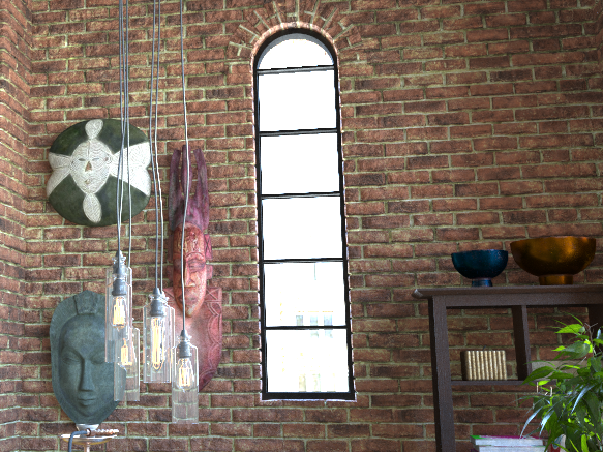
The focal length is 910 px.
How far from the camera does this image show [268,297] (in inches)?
171

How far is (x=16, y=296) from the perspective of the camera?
413 cm

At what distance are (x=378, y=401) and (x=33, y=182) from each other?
6.26 ft

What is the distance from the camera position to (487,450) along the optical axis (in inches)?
149

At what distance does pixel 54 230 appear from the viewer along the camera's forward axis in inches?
169

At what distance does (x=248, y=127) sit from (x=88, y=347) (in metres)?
1.27

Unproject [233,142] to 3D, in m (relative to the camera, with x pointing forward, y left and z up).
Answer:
(4.32, 0.32, 0.40)

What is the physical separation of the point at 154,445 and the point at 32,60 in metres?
1.97

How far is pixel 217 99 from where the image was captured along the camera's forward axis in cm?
437

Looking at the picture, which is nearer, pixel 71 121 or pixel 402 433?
pixel 402 433

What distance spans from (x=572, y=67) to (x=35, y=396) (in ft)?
9.44

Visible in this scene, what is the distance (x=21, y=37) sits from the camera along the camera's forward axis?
430cm

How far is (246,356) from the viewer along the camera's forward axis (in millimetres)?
4179

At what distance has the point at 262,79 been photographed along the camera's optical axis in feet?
14.8

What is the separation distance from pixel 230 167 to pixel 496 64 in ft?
4.28

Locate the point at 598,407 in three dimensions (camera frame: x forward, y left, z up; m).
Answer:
(2.84, -0.84, -0.52)

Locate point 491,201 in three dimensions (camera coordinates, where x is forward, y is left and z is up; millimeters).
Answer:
(4237, -832, 116)

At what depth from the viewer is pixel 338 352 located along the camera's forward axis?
4.29 m

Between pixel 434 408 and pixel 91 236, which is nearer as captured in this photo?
pixel 434 408

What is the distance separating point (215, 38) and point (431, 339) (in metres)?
1.73
